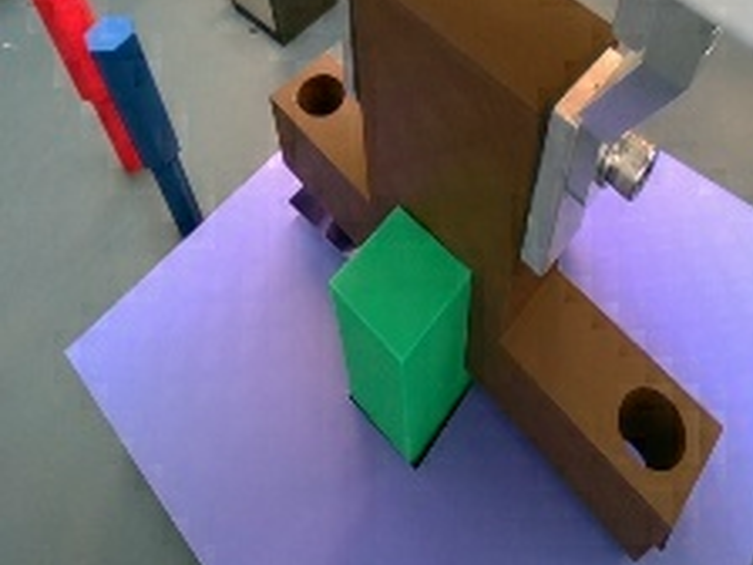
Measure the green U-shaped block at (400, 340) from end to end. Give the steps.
Actual size ≈ 5.6 cm
Opposite edges: (354, 393), (466, 267)
Size in the image = √((466 − 354)² + (393 − 267)²) = 169 px
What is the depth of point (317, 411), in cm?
19.5
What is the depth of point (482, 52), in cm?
12.2
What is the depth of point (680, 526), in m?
0.172
